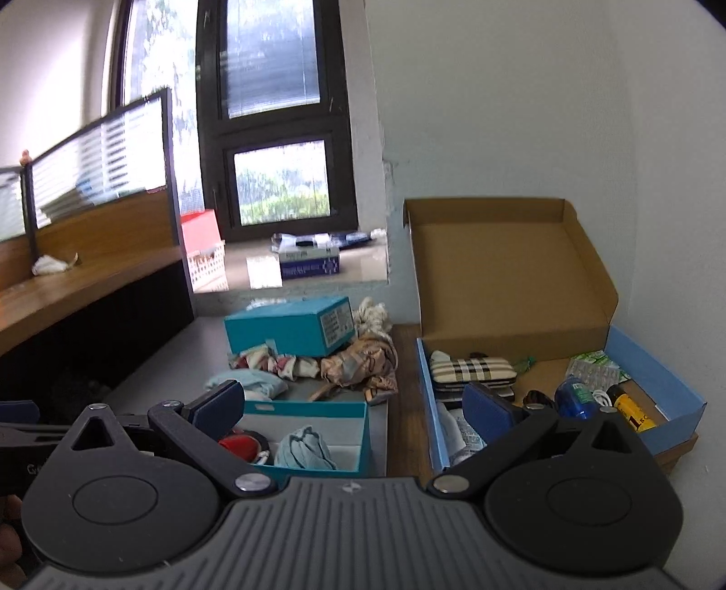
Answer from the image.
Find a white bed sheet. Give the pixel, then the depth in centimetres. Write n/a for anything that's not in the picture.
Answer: n/a
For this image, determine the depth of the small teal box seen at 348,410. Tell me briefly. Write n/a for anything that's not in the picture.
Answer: Somewhere near 28.6cm.
